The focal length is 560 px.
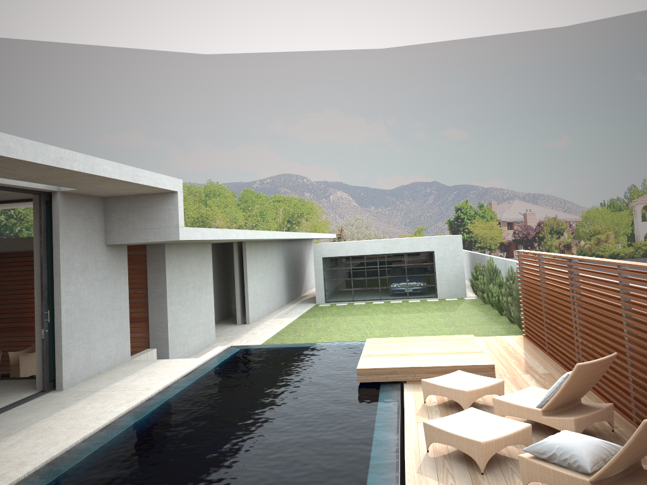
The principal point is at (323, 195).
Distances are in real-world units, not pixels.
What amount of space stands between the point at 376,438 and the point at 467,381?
1.67 meters

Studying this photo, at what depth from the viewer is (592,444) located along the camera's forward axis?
4.41 metres

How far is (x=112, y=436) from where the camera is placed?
6.67 m

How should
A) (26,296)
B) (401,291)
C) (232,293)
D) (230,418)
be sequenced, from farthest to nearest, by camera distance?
1. (401,291)
2. (232,293)
3. (26,296)
4. (230,418)

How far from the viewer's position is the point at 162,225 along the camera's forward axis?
1055cm

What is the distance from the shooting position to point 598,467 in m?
4.29

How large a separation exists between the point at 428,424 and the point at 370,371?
2.79 m

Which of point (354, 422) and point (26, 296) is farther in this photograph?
point (26, 296)

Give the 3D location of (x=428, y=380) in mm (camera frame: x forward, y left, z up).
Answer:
(7221, -1360, -2391)

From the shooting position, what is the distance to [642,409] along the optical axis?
570 centimetres

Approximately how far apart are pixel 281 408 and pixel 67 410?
3.11 metres

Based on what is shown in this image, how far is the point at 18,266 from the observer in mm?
15286

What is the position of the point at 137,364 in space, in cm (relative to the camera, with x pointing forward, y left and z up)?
(1090, 363, -329)

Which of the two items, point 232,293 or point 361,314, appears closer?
point 361,314

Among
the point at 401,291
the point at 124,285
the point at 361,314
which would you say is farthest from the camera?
the point at 401,291

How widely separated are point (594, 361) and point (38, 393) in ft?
26.5

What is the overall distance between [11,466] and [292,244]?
23.1m

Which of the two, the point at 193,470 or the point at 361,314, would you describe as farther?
the point at 361,314

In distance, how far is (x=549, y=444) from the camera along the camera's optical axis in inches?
177

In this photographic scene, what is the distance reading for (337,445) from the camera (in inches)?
234

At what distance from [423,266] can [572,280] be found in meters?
17.7

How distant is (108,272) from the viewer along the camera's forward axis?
10.8 metres

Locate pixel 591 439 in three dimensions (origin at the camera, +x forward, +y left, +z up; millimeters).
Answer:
(4488, -2156, -1964)
